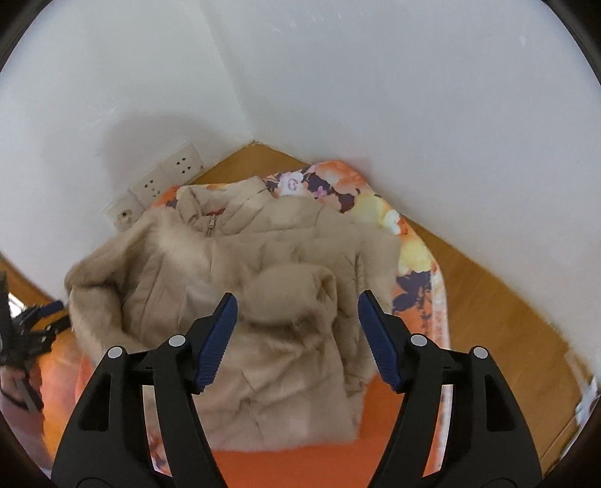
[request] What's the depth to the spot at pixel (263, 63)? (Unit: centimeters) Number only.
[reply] 32.0
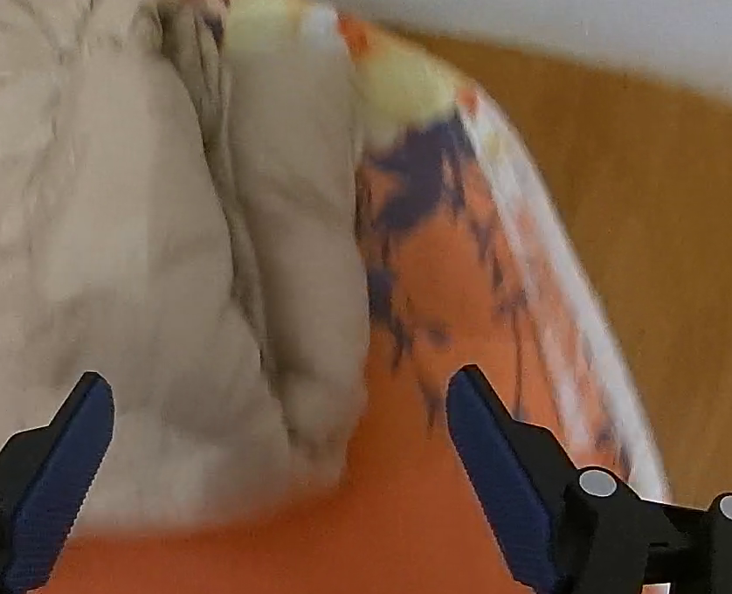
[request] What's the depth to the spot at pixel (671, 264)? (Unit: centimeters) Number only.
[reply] 17.2
